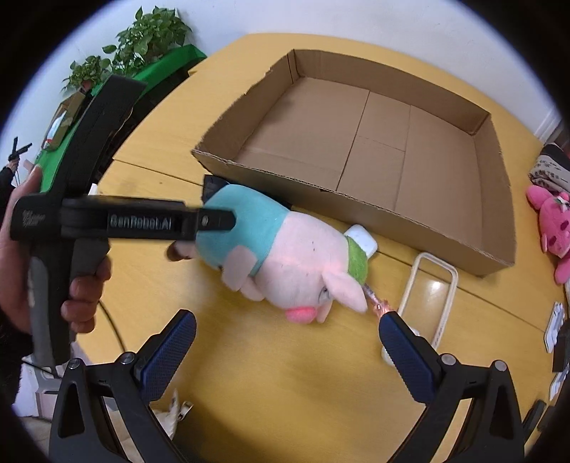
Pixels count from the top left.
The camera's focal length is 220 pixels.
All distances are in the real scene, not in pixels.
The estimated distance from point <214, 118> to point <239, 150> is 141 mm.
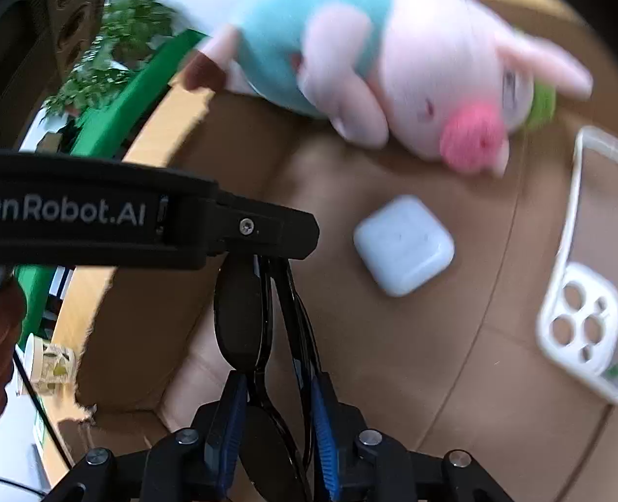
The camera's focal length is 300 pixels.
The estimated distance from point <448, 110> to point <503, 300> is 100 mm.
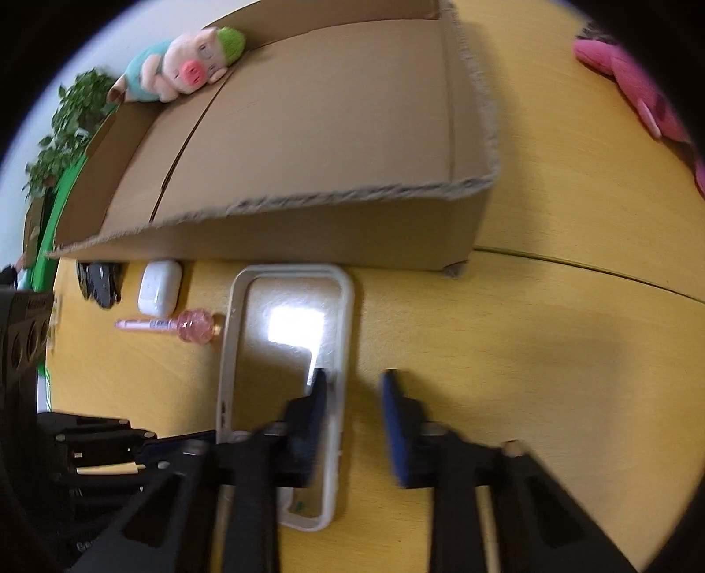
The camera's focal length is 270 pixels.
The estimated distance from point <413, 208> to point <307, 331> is 96 mm.
